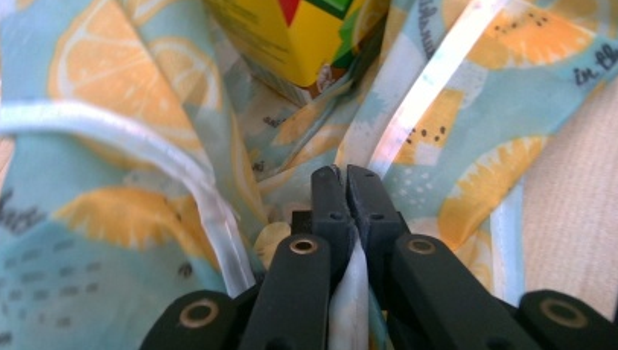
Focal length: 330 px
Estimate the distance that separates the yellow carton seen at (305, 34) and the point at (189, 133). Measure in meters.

0.042 metres.

